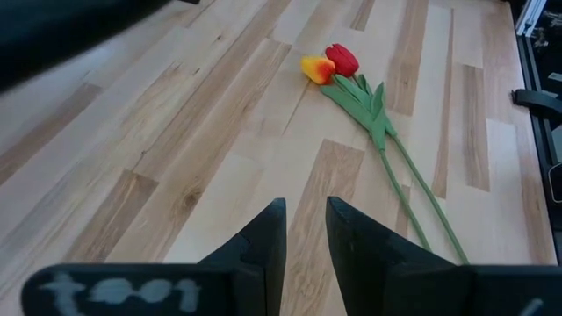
Could a parallel gripper set to 9 cm close around the orange tulip at (319, 67)? (yes/no) -> Yes.
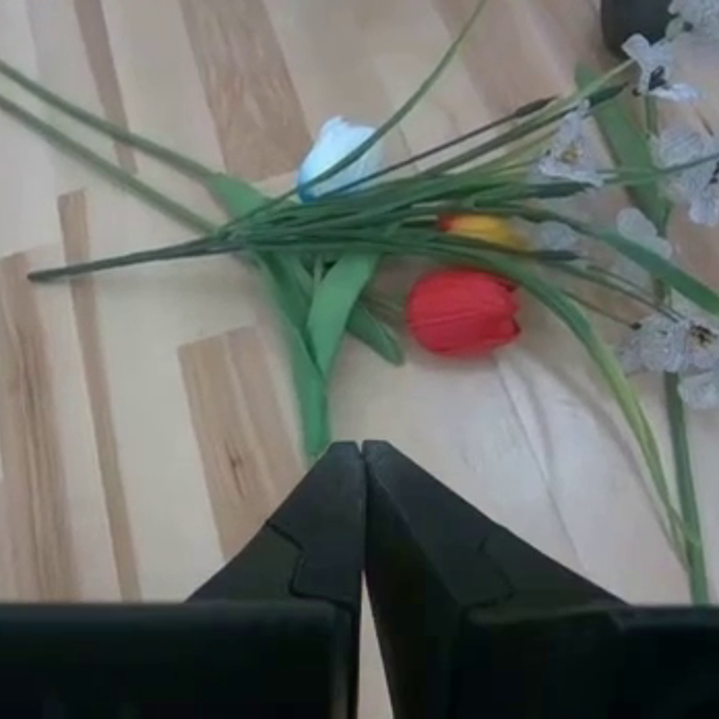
Could a parallel gripper set to 3 cm close around the red tulip at (461, 308)? (yes/no) -> No.
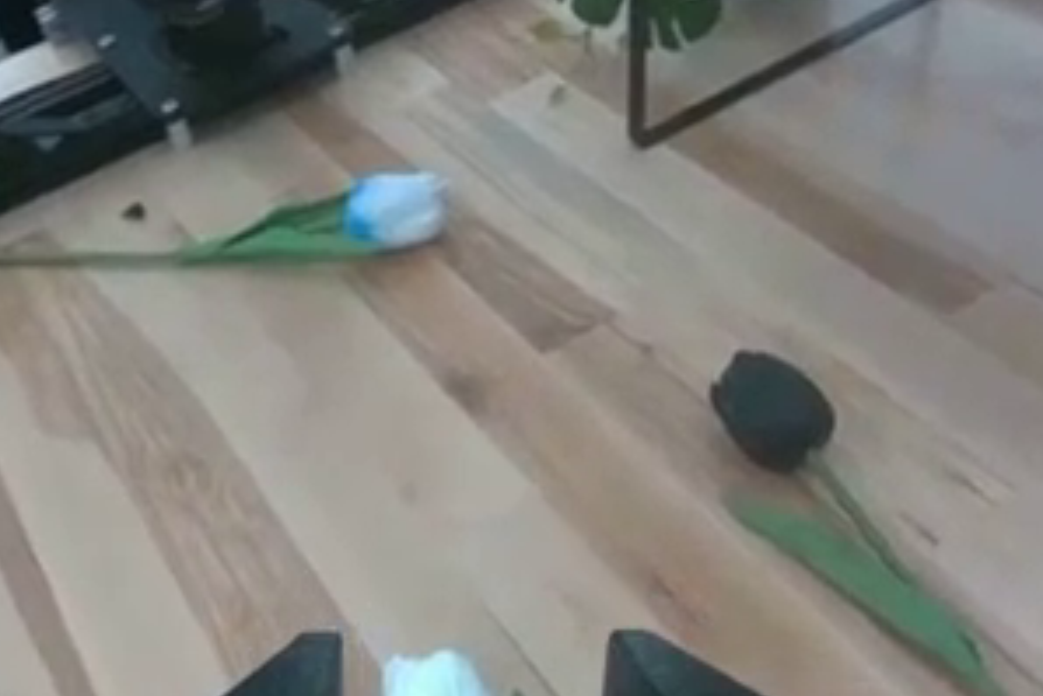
Could a parallel gripper set to 9.4 cm close around the black tulip? (yes/no) -> Yes.
